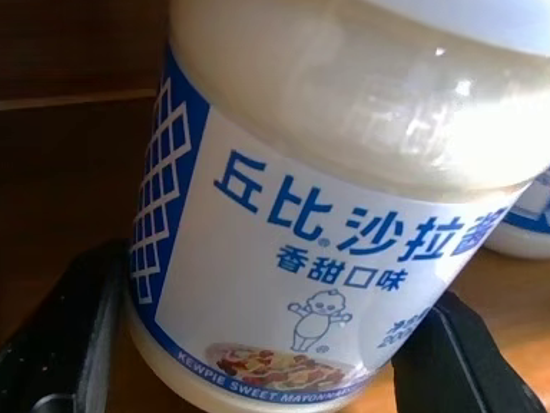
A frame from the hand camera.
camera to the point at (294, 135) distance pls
about 6.3 centimeters

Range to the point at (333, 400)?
about 9.7 centimeters

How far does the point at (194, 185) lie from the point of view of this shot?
about 7.3 centimeters

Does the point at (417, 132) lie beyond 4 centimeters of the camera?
yes

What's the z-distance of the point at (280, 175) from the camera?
about 6.6 centimeters

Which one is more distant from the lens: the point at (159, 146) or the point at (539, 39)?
the point at (159, 146)

